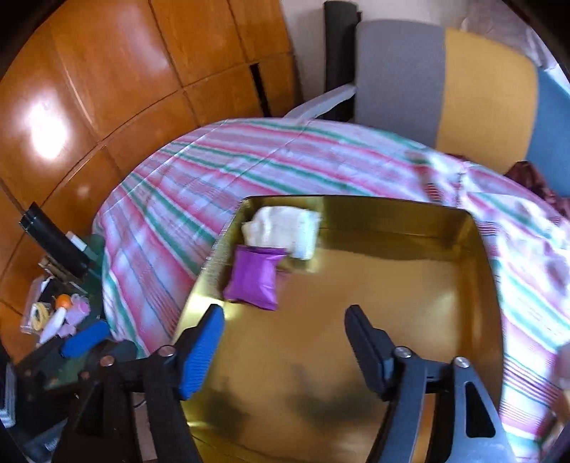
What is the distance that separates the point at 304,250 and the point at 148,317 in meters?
0.22

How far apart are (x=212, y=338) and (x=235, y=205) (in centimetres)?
26.8

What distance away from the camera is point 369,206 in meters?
0.22

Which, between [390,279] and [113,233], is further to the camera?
[113,233]

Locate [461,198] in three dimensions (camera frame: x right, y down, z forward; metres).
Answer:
(0.254, -0.073, 0.232)

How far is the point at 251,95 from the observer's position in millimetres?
906

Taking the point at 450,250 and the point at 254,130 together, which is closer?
the point at 450,250

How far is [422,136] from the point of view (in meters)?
0.65

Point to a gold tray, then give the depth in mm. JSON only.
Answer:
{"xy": [320, 332], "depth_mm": 196}

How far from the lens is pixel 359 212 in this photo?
0.754 feet

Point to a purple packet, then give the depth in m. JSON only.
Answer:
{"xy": [255, 277], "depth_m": 0.213}

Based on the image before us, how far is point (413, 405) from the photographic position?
45mm

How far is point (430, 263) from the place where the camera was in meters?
0.21

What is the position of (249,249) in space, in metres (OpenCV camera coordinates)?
(-0.036, 0.001, 0.232)

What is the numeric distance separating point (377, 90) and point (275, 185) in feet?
2.40

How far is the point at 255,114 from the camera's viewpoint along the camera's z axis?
995 mm

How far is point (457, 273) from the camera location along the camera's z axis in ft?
0.62

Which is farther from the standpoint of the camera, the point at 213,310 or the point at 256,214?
the point at 256,214

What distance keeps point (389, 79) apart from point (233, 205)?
0.81m

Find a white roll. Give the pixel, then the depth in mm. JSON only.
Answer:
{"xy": [285, 228], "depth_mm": 226}
